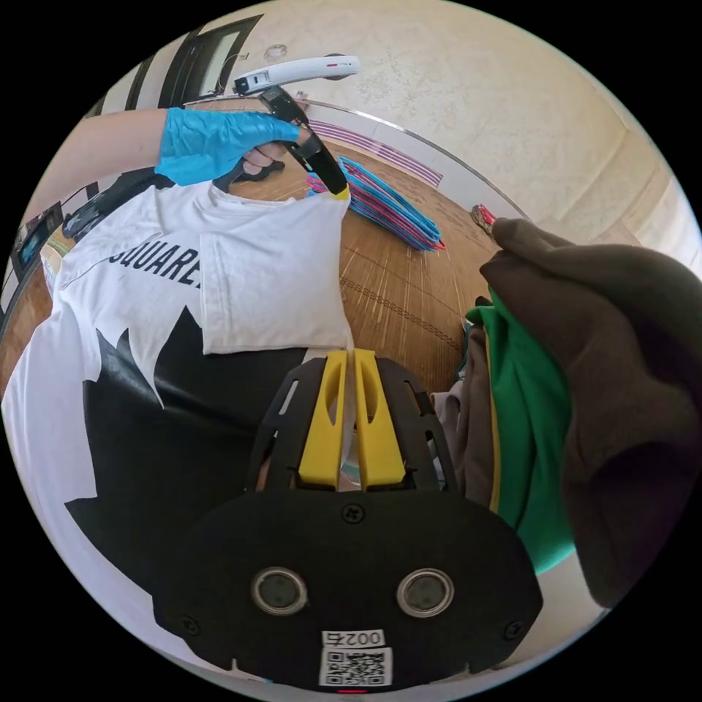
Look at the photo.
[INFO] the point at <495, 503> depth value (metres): 0.096
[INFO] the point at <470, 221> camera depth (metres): 1.105
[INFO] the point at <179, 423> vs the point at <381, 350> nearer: point at <179, 423>
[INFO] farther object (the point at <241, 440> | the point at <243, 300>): point at <243, 300>
